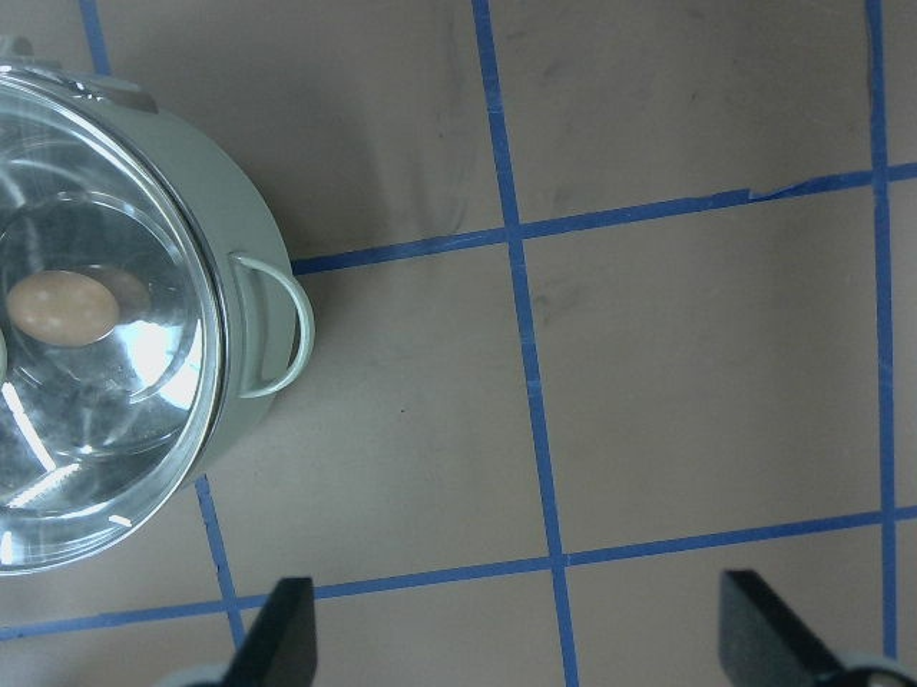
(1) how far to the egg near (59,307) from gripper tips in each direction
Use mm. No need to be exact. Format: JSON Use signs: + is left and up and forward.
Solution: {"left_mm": 240, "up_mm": 59, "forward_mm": 221}
